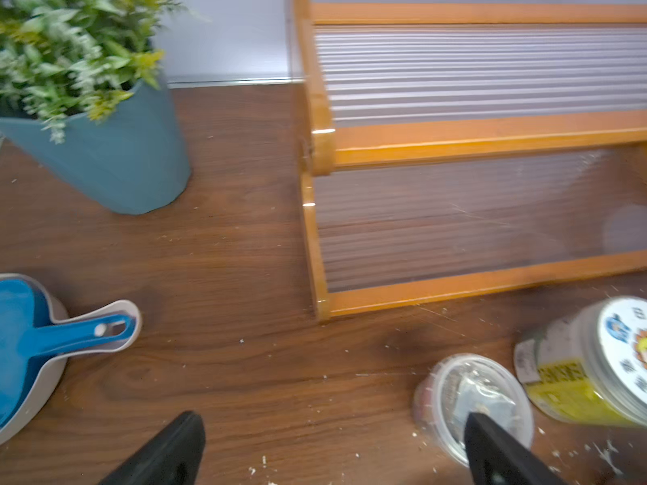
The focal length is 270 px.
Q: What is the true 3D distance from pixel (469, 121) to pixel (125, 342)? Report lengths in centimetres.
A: About 28.6 centimetres
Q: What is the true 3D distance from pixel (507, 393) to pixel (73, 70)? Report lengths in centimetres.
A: About 36.4 centimetres
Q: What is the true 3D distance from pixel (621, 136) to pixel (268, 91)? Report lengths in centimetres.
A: About 40.2 centimetres
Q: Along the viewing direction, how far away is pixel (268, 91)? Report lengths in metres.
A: About 0.429 metres
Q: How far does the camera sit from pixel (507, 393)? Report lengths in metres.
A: About 0.181 metres
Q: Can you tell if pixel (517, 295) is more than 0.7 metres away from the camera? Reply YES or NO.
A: NO
